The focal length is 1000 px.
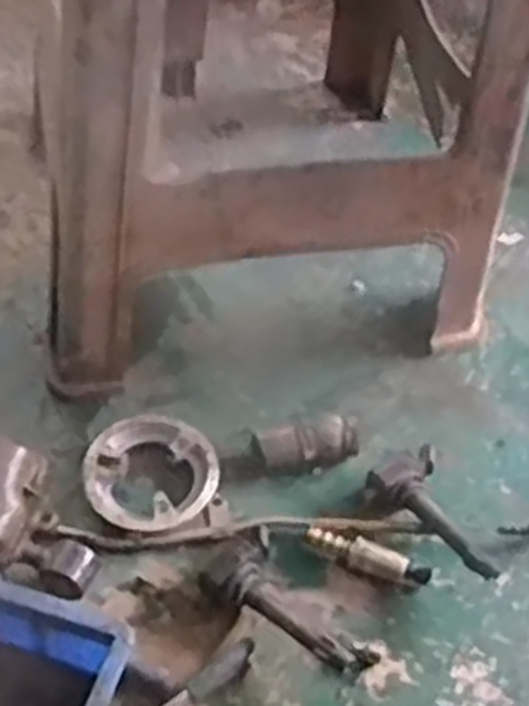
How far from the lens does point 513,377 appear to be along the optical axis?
1033mm

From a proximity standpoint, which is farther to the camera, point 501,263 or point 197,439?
point 501,263

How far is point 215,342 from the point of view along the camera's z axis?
103.6 centimetres

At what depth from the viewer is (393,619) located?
86.8 centimetres

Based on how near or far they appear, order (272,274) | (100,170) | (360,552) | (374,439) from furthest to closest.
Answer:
(272,274) > (374,439) > (360,552) > (100,170)

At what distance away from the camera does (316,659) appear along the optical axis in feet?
2.71

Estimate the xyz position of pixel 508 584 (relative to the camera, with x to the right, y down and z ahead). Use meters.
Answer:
(0.210, 0.199, 0.871)

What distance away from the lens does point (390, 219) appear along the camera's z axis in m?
0.90

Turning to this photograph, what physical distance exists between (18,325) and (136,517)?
9.71 inches

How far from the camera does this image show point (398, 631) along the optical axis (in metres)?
0.86

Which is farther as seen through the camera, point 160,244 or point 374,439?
point 374,439

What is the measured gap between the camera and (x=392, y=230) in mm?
916

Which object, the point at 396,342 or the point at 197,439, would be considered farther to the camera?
the point at 396,342

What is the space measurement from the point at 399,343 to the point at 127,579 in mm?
372

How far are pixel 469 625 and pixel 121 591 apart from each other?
299 millimetres

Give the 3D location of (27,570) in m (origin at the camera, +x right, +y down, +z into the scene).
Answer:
(-0.194, 0.178, 0.831)

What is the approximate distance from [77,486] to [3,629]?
168 millimetres

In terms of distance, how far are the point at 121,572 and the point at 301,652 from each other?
0.17 metres

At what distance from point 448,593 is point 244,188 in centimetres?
39.5

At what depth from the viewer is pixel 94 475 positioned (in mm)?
908

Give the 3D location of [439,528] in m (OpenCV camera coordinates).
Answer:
(0.153, 0.153, 0.885)

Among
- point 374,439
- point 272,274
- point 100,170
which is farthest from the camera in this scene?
point 272,274

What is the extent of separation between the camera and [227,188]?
32.81 inches
